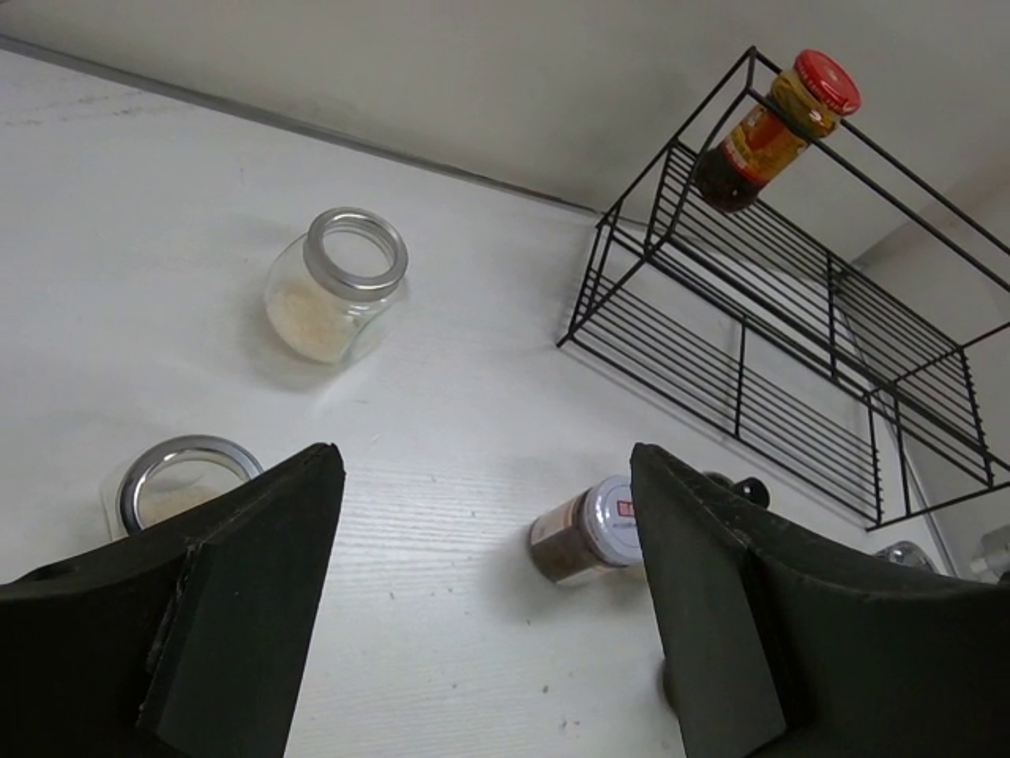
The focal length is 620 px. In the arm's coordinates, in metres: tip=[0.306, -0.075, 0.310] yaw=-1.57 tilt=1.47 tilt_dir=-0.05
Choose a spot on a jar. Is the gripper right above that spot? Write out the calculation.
Jar: at (335, 285)
Spot straight below the gripper: (285, 650)
Error right in the image ≈ -0.022 m (measured in the arm's xy plane; from this camera angle, the point appears right of the landing spot)
Error up in the image ≈ 0.205 m
Image right, in the arm's axes = (cos(yaw), sin(yaw)) = (cos(-1.57), sin(-1.57)) = (0.001, -1.000)
Image up, in the arm's axes = (-sin(yaw), cos(yaw)) = (1.000, 0.001)
Move = error right × image right + error up × image up = -0.022 × (0.001, -1.000) + 0.205 × (1.000, 0.001) = (0.205, 0.022) m
Target = tip + move = (0.306, -0.075) + (0.205, 0.022) = (0.511, -0.053) m
Distance to move = √(0.205² + 0.022²) = 0.206 m
Lined up (within 0.02 m)? 0.206 ≥ 0.02, so no
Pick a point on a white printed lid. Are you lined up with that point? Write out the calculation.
White printed lid: at (608, 512)
Spot straight below the gripper: (285, 650)
Error right in the image ≈ 0.183 m
Error up in the image ≈ 0.087 m
Image right, in the arm's axes = (cos(yaw), sin(yaw)) = (cos(-1.57), sin(-1.57)) = (0.001, -1.000)
Image up, in the arm's axes = (-sin(yaw), cos(yaw)) = (1.000, 0.001)
Move = error right × image right + error up × image up = 0.183 × (0.001, -1.000) + 0.087 × (1.000, 0.001) = (0.087, -0.183) m
Target = tip + move = (0.306, -0.075) + (0.087, -0.183) = (0.393, -0.258) m
Distance to move = √(0.087² + (-0.183)²) = 0.203 m
Lined up (within 0.02 m)? 0.203 ≥ 0.02, so no
